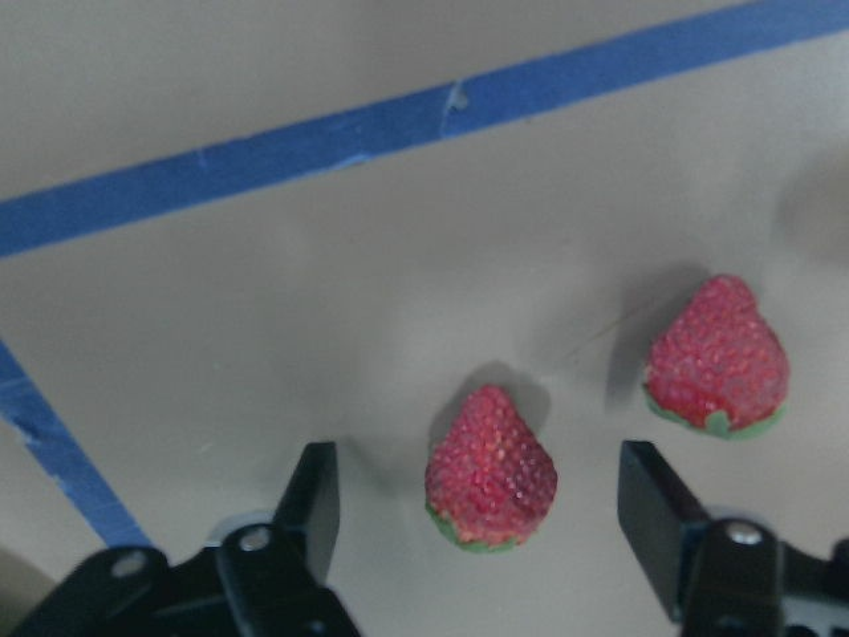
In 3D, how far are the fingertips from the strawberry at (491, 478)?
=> Approximately 22 millimetres
